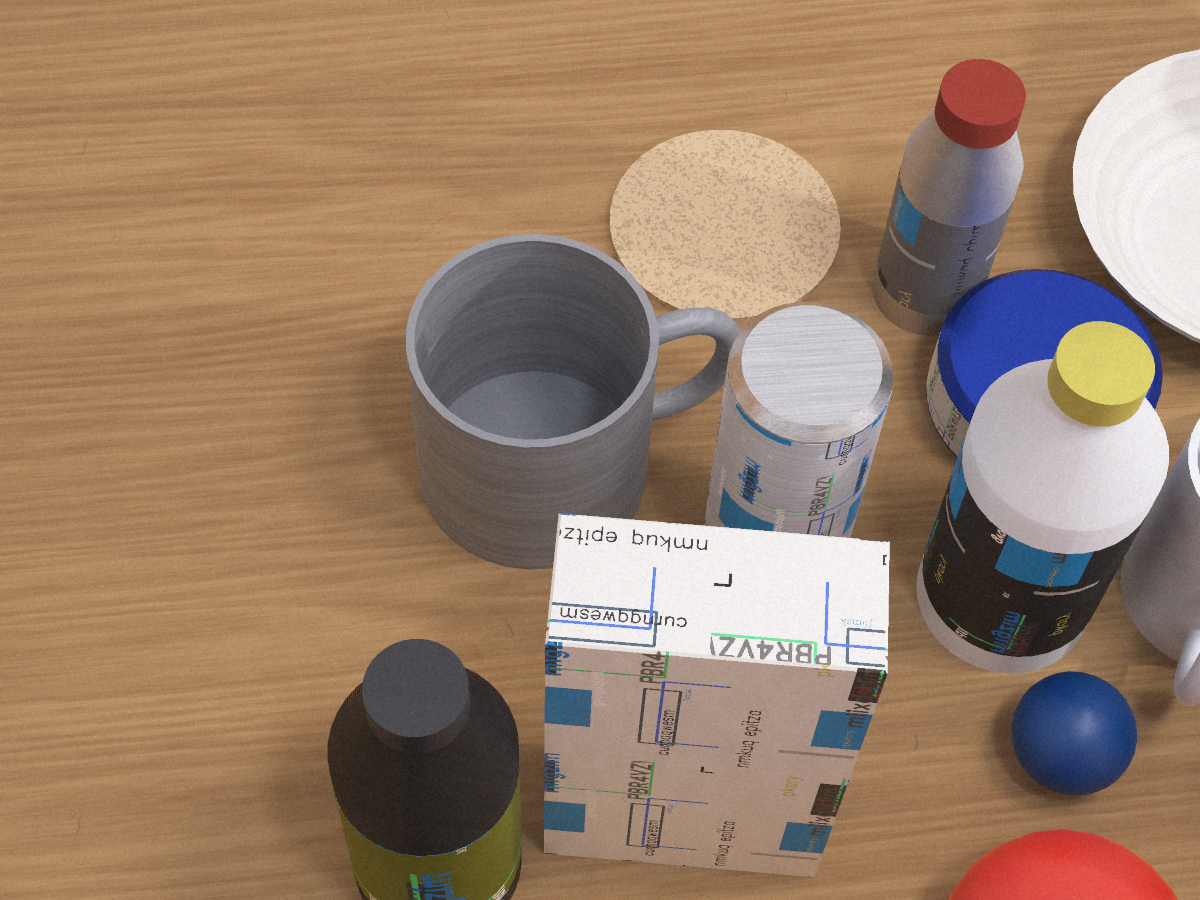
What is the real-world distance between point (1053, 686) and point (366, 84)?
15.24 inches

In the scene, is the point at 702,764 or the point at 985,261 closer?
the point at 702,764

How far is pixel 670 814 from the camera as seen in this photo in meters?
0.68

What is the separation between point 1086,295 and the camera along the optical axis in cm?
79.8

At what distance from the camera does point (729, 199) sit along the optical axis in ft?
2.80

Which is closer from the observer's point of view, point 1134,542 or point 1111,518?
point 1111,518

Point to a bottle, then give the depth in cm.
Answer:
[951,197], 75.3 cm

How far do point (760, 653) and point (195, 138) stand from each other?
1.354 feet

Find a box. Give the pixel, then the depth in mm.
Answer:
(707, 690), 585 mm

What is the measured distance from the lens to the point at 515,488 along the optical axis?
2.361 feet

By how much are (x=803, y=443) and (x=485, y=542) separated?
0.15m

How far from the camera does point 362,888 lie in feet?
2.27

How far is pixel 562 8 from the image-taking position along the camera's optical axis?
0.91 meters

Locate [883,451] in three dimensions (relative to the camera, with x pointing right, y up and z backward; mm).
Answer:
(109, -1, -802)

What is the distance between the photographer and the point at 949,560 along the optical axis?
722mm

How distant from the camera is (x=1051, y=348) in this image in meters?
0.79

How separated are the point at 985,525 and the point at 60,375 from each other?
1.191 feet

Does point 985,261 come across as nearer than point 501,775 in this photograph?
No

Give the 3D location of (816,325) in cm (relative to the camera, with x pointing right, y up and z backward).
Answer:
(7.0, 4.0, -67.0)
